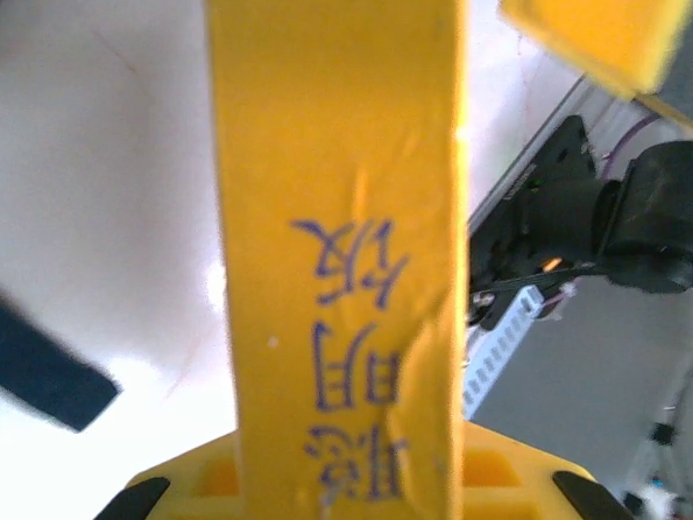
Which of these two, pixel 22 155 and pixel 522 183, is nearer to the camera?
pixel 22 155

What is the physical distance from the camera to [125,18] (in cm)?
18.1

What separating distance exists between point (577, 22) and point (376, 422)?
0.094 meters

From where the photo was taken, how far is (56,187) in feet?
0.578

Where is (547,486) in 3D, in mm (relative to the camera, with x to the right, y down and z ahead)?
(27, 30, 60)

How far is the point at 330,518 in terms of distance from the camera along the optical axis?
0.179ft

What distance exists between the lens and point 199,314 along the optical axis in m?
0.218

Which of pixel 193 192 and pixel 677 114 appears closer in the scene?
pixel 677 114

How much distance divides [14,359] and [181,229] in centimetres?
8.0

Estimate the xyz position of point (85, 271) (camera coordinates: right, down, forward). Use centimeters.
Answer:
(-10.6, 0.4, 18.6)

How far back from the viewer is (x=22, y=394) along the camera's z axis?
0.179m

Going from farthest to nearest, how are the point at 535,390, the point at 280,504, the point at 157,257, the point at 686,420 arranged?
the point at 686,420 > the point at 535,390 > the point at 157,257 > the point at 280,504

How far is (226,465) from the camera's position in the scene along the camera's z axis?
7.0 centimetres

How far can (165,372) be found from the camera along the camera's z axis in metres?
0.212

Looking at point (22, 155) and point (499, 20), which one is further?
point (499, 20)

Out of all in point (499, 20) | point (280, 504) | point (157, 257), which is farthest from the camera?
point (499, 20)

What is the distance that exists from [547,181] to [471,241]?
90 mm

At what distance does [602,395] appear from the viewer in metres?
0.521

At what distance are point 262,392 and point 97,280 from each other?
16.5cm

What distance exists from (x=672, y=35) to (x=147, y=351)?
0.211 meters

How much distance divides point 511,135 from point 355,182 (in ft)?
1.091

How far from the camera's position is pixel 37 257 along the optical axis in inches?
6.92

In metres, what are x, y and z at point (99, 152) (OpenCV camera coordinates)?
(-0.099, -0.043, 0.183)
